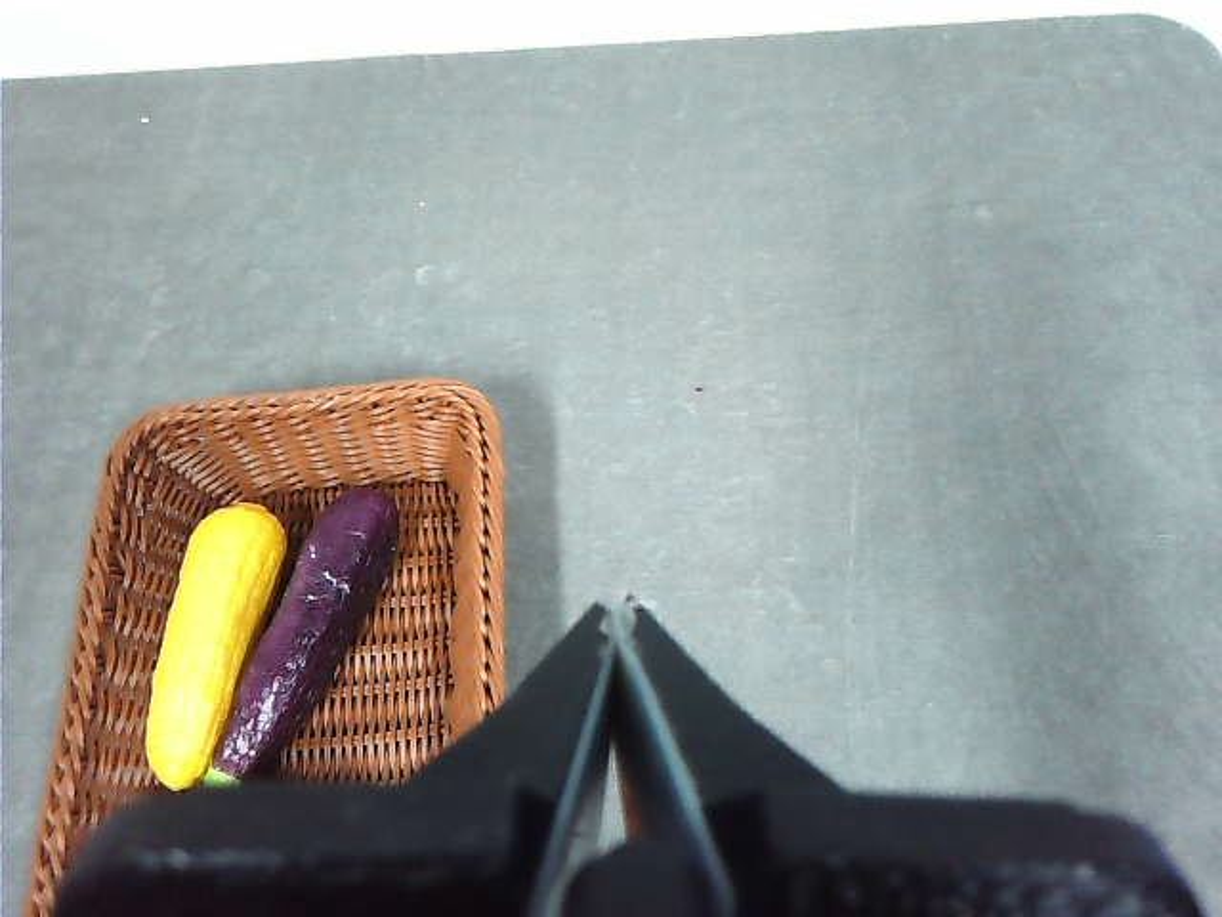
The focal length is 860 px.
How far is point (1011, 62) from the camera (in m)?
0.600
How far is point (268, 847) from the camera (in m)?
0.052
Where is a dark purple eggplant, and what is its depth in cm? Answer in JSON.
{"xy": [308, 631], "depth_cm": 39.1}
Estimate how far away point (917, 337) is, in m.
0.509
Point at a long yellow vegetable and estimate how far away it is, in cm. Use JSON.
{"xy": [216, 642], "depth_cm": 39.2}
